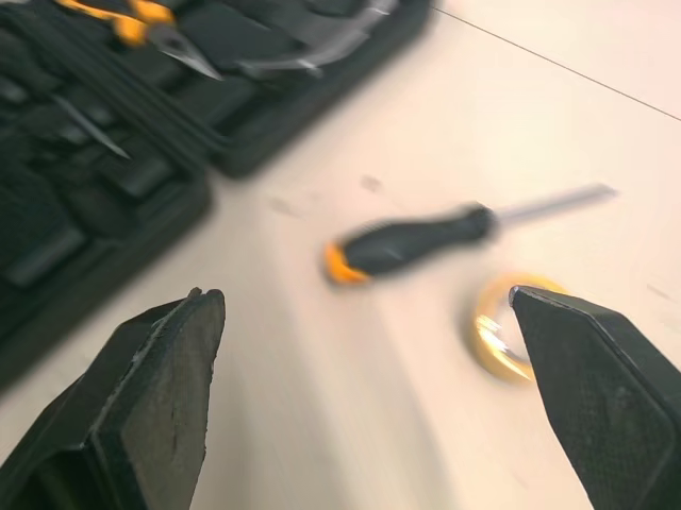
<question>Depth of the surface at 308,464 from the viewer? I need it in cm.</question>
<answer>17.1 cm</answer>
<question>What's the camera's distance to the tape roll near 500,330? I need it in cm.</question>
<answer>18.4 cm</answer>
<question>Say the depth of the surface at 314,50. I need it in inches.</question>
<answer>9.9 in</answer>
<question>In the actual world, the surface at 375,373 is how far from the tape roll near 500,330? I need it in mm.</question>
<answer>59 mm</answer>
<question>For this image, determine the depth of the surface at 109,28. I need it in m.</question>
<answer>0.271 m</answer>
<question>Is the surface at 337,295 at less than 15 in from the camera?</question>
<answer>yes</answer>
